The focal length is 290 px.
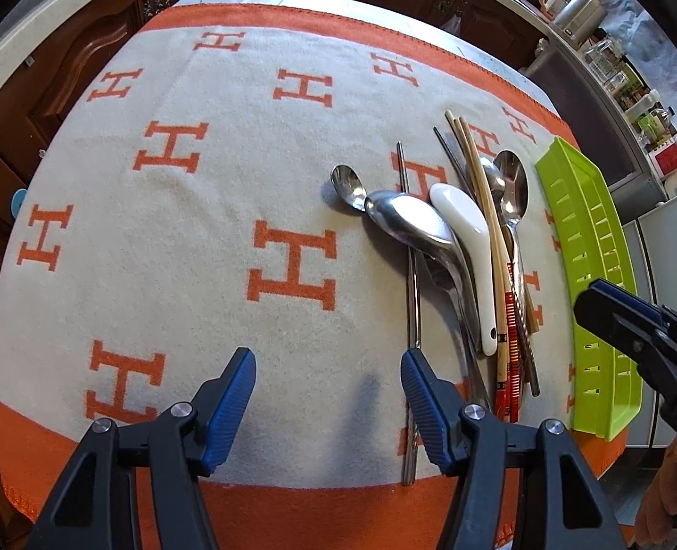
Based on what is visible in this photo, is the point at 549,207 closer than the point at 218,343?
No

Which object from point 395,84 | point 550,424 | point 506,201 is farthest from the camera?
point 395,84

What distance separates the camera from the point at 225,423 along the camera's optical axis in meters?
0.076

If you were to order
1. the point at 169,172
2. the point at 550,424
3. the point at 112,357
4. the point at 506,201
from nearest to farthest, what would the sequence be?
the point at 550,424, the point at 112,357, the point at 169,172, the point at 506,201

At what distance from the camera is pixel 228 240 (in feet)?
0.481

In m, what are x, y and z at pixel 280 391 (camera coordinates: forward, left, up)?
(0.132, 0.028, -0.057)

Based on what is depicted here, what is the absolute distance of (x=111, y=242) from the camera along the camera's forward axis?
12.8 cm

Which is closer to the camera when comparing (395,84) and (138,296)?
(138,296)

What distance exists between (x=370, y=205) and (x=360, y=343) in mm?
78

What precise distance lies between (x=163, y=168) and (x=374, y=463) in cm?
21.2

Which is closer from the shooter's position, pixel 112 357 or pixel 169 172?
pixel 112 357

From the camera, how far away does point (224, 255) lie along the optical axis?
0.472 feet

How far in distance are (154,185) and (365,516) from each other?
22.9cm

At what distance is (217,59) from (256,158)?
130 millimetres

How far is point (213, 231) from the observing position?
0.146m

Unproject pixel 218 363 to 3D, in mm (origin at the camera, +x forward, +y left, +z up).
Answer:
(128, 58, -43)

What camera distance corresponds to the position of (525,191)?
200 millimetres

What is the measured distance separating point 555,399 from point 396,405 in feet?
0.520

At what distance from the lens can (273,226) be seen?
155 mm

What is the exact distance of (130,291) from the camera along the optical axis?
12.4 centimetres

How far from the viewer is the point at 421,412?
3.52 inches

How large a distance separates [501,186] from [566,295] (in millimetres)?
124

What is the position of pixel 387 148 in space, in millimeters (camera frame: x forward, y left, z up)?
(194, -36, 92)
